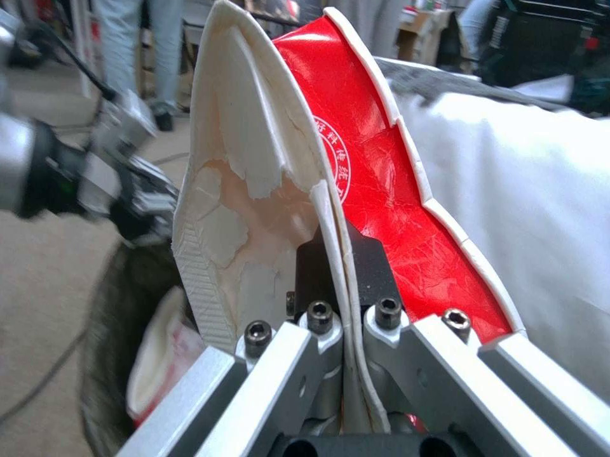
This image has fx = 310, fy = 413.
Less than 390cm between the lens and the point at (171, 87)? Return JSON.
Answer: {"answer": true}
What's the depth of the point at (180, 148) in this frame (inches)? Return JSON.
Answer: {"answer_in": 68}
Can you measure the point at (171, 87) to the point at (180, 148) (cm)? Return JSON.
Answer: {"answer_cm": 38}
